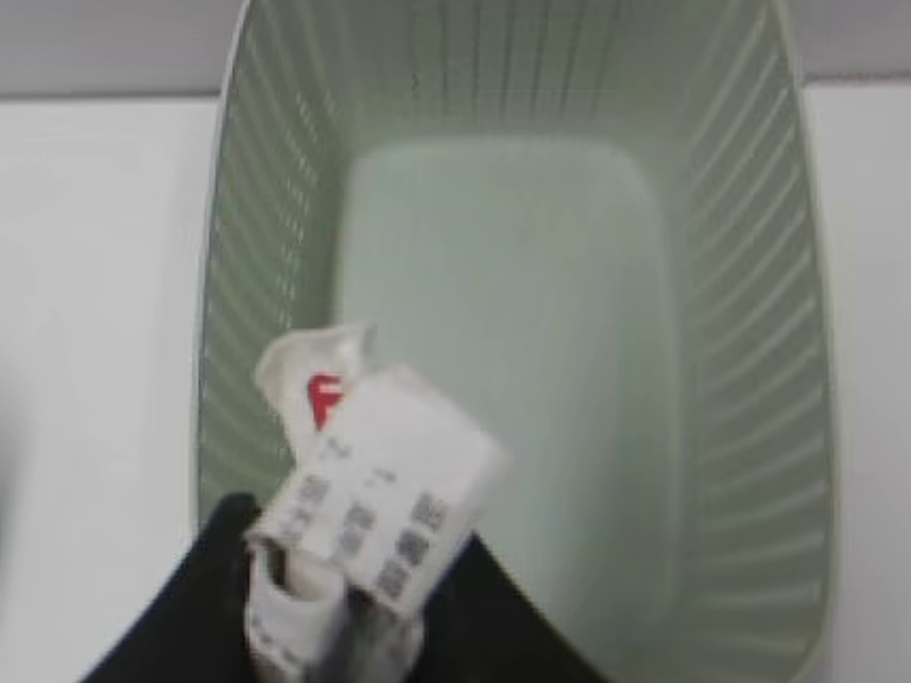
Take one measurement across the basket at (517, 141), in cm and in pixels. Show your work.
Physical span ≈ 15.6 cm
Edges: (205, 305), (824, 305)
Span in the image = 824 - 205 = 619 px
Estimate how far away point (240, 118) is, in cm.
28.9
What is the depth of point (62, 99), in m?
0.379
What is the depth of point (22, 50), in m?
0.353
